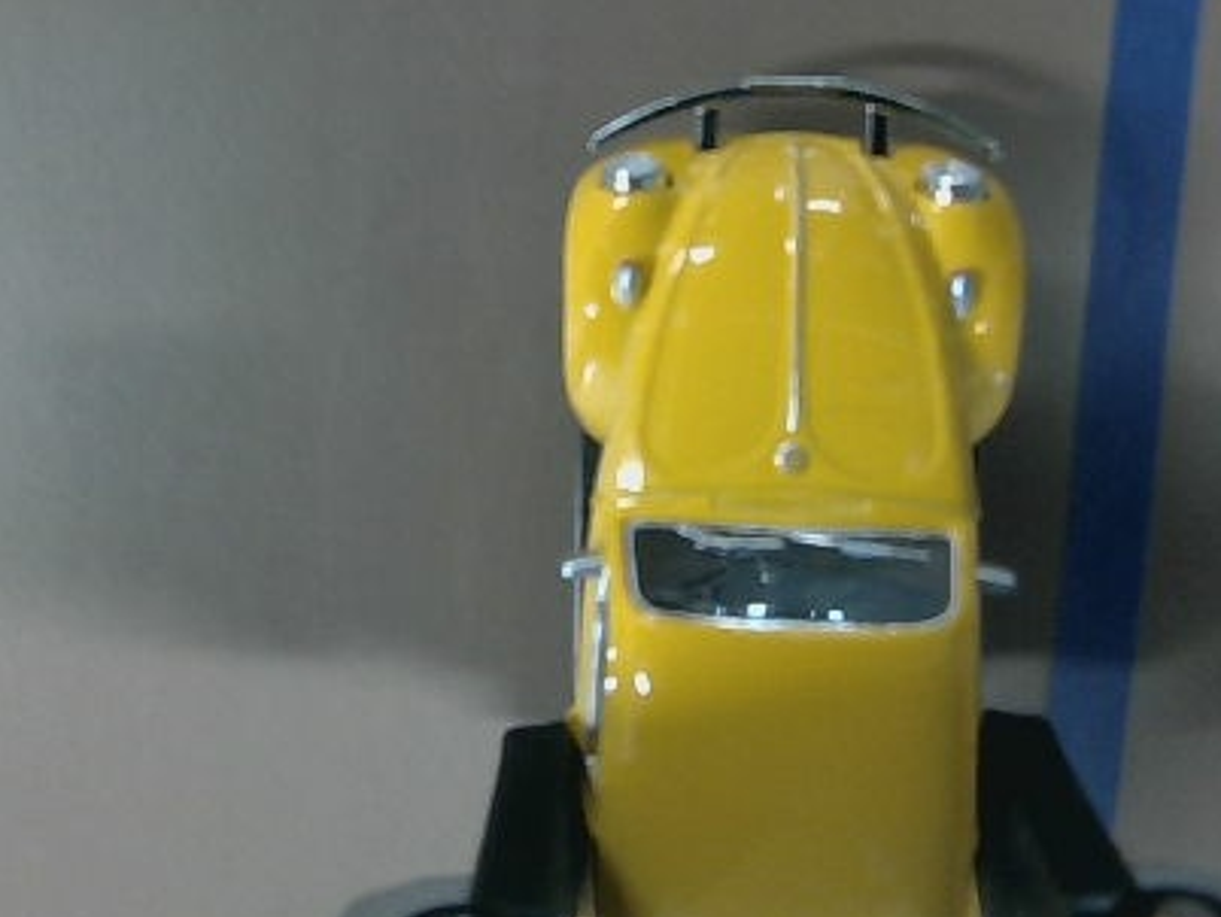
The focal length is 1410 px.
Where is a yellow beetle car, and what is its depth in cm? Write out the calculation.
Position in the image: (791, 302)
Endpoints: (581, 554), (976, 554)
Size in pixels = 976 - 581 = 395 px
Physical size ≈ 3.8 cm
Depth = focal length × physical size / size in pixels = 1410 × 3.8 / 395 = 13.6 cm
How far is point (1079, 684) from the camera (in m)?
0.177
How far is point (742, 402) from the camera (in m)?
0.135
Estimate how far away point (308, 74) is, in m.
0.169
